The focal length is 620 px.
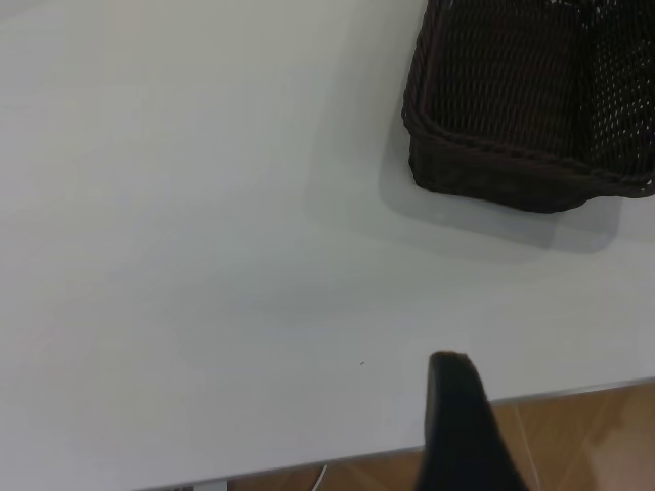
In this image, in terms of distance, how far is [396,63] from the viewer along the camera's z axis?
0.602 metres

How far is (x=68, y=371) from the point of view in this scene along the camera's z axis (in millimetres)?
474

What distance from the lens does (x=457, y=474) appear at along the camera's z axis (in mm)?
84

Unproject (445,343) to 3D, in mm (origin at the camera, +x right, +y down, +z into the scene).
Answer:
(87, 70, 488)

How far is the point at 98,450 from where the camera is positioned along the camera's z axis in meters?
0.451

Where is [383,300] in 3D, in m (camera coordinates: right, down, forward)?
(0.039, 0.038, 0.502)

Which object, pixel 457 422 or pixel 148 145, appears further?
pixel 148 145

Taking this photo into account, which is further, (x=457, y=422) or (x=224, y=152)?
(x=224, y=152)

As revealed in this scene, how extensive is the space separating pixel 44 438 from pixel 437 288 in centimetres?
31.4

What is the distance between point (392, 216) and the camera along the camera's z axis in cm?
53.4

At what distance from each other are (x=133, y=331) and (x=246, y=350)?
0.089 meters

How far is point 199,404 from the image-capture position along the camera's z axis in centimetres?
46.5

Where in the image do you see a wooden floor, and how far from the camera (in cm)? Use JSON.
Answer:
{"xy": [583, 440], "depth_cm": 120.2}

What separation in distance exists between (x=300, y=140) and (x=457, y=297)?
198mm

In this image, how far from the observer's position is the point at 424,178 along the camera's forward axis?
525 mm

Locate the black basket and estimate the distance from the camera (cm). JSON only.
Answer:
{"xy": [532, 113], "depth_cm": 55.3}

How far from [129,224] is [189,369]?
5.42 inches

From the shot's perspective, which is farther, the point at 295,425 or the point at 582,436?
the point at 582,436

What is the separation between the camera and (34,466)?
17.55 inches
